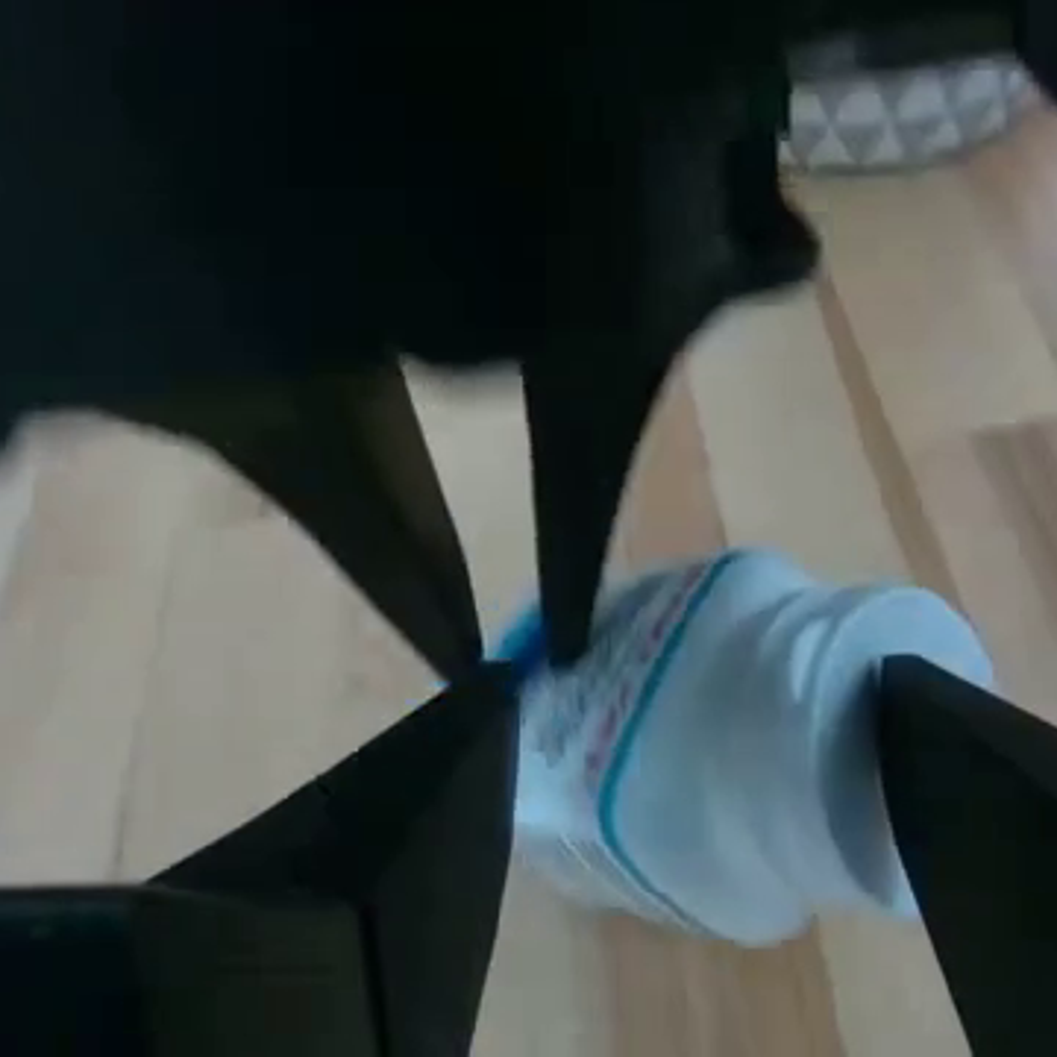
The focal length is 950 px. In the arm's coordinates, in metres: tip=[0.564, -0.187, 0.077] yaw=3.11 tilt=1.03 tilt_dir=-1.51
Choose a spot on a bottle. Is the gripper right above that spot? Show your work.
Bottle: pixel (714, 732)
Going straight down, the gripper lands at: (697, 748)
Gap right in the picture ≈ 0.002 m
Gap up in the picture ≈ 0.001 m
Picture right, in the arm's axes = (cos(yaw), sin(yaw)) = (cos(3.11), sin(3.11)) = (-1.000, 0.032)
Picture up, in the arm's axes = (-sin(yaw), cos(yaw)) = (-0.032, -1.000)
Move = gap right × picture right + gap up × picture up = 0.002 × (-1.000, 0.032) + 0.001 × (-0.032, -1.000) = (-0.002, -0.001) m
New position = tip + move = (0.564, -0.187) + (-0.002, -0.001) = (0.562, -0.188) m
Length of the move = √((-0.002)² + (-0.001)²) = 0.002 m
Lined up (within 0.02 m)? 0.002 < 0.02, so yes
